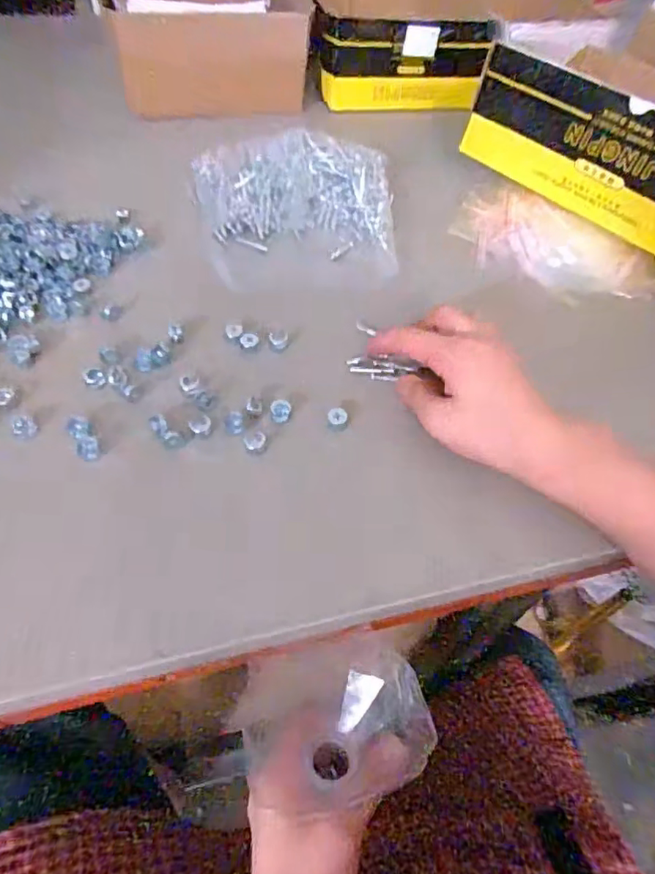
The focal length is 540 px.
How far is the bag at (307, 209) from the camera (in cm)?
51.2
